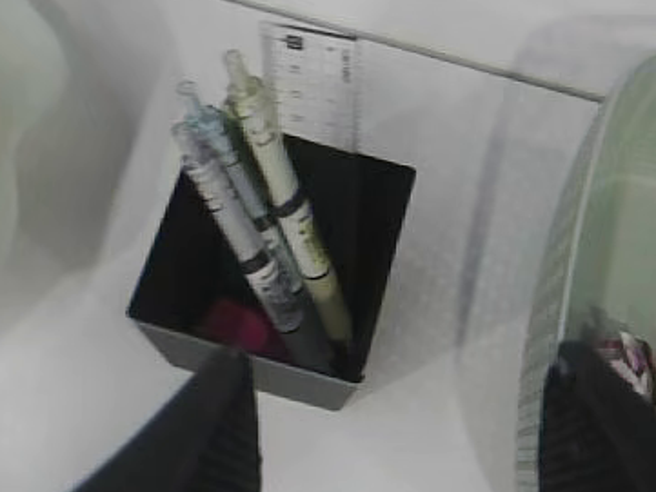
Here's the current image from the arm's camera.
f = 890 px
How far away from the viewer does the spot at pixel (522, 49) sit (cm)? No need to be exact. Maybe 42 centimetres.
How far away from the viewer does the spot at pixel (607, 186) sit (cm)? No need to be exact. 39 centimetres or so.
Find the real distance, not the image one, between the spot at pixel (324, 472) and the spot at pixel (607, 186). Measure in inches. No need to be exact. I get 7 inches.
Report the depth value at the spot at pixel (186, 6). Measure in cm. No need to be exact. Roughly 41 centimetres from the viewpoint.
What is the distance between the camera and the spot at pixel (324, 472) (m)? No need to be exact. Approximately 0.36 metres.
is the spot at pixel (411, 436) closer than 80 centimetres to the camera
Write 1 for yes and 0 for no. 1
